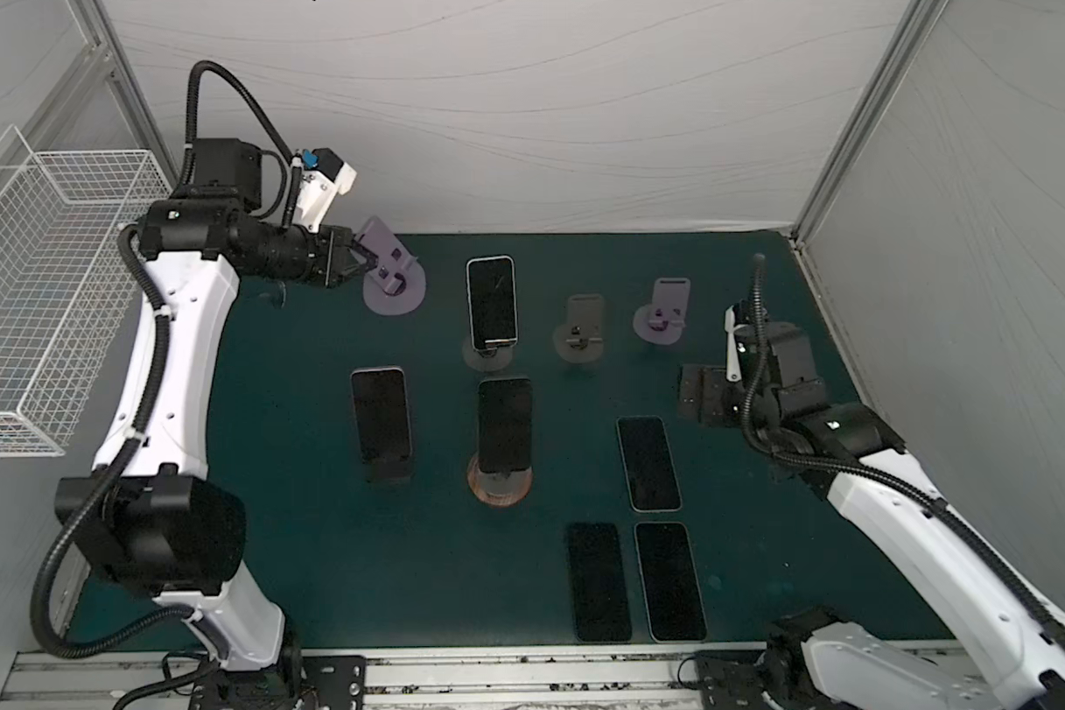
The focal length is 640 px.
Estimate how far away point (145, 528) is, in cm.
47.4
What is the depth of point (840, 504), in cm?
54.4
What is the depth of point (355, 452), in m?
0.88
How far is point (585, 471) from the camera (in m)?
0.92
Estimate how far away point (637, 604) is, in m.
0.82
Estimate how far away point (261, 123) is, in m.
0.71
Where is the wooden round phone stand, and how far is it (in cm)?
(508, 491), 90.8 cm
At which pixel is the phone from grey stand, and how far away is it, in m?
(667, 563), 0.842 m
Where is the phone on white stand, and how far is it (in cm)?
(490, 280), 97.7 cm
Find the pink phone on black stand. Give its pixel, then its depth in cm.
(378, 392), 83.1 cm
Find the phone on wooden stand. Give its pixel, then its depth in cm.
(505, 402), 82.5 cm
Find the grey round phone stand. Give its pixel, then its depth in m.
(578, 339), 1.041 m
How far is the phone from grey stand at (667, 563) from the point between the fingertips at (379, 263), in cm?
54.2
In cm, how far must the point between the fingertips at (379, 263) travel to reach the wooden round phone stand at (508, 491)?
38.4
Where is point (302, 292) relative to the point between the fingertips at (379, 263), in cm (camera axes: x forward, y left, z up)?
-7.9, 7.0, -3.5
